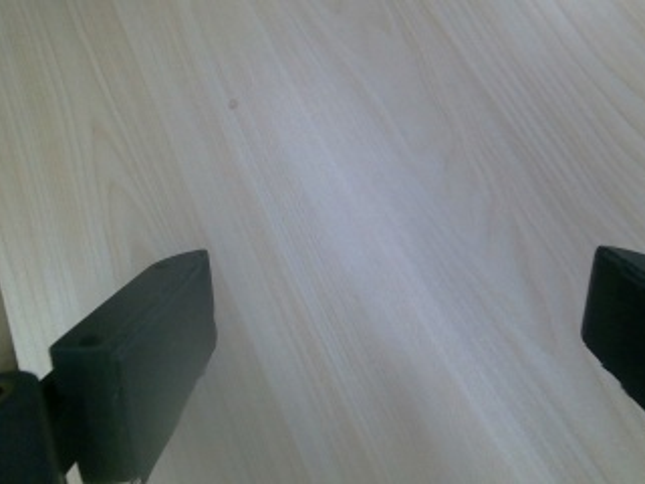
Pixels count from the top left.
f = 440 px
### Compared with the spot at (x=279, y=267), is the spot at (x=152, y=87) closer to the camera? Return a boolean.
false

### What's the camera's distance to the spot at (x=192, y=122)?
about 26 cm

### Where along the depth axis is the spot at (x=69, y=105), counting from the camera?
about 28 cm

